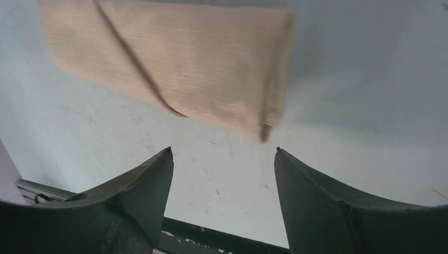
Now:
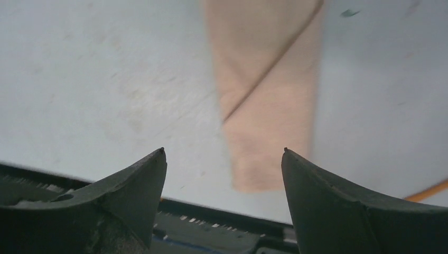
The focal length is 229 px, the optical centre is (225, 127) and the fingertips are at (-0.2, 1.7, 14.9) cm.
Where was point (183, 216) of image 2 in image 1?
[220, 249]
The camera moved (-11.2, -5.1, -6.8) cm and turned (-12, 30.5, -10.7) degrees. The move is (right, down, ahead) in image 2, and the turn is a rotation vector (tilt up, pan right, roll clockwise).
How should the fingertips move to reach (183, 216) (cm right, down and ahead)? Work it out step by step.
Same point in image 1: (220, 249)
Lens distortion: small
With the camera's turn undone = (220, 249) rotated by (12, -30.5, 10.7) degrees = (68, 194)
Disparity in x = 68 − 183 = -115 px
Pixels from centre = 68 − 225 = -157 px
Depth = (focal length × move right − pixels from centre × move ahead) ÷ disparity = (229 × (-11.2) − (-157) × (-6.8)) ÷ (-115) = (-2564.8 − 1067.6) ÷ (-115) = -3632.4 ÷ (-115) = 31.6 cm
Right of the camera ≈ -6.0 cm
Down from the camera ≈ 12.4 cm
Offset = (right, down, depth) − fingertips = (-6.0, 12.4, 31.6) − (-0.2, 1.7, 14.9) = (-5.8, 10.7, 16.7) cm
Is that point where the fingertips would close? no
